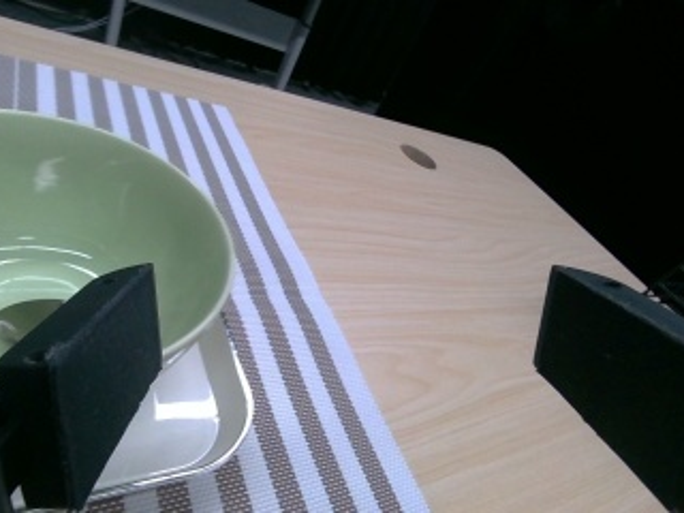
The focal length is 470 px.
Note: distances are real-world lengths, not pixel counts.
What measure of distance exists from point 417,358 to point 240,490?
14.3cm

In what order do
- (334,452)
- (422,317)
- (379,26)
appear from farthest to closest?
1. (379,26)
2. (422,317)
3. (334,452)

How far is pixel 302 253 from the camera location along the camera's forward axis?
310mm

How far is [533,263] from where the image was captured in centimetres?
48.1

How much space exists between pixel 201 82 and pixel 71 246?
0.288 metres

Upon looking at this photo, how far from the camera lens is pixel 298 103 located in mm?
508

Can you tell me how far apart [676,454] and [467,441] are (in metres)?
0.201

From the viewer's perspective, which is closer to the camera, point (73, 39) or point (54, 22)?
point (73, 39)

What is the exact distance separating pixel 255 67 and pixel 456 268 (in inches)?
92.85

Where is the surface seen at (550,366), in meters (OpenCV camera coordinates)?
(0.043, 0.023, 0.098)

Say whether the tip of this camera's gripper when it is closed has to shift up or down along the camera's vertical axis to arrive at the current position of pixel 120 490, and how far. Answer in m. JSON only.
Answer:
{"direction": "down", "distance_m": 0.070}

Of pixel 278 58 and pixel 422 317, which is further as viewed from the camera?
pixel 278 58

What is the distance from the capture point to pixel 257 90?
48.2 centimetres

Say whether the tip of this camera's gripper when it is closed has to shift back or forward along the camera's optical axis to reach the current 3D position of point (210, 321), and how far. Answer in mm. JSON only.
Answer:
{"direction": "forward", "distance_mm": 29}

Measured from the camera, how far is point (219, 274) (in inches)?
6.60

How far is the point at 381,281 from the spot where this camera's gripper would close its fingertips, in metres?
0.219

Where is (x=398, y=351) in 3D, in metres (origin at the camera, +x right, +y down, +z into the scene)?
(0.034, 0.057, 0.283)

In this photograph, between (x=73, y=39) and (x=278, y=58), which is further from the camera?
(x=278, y=58)

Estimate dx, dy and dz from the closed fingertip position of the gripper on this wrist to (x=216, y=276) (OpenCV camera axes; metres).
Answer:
(-0.047, 0.000, 0.054)

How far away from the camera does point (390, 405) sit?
24.9 centimetres

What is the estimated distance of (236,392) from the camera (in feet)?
0.628

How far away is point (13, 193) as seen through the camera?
176 millimetres

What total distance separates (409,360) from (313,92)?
8.207ft

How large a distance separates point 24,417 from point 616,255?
161.1 cm

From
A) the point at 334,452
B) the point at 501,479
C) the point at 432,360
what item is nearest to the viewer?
the point at 334,452

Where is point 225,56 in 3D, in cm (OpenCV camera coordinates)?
(-59.9, -102.8, 234.2)

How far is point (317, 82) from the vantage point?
8.454 feet
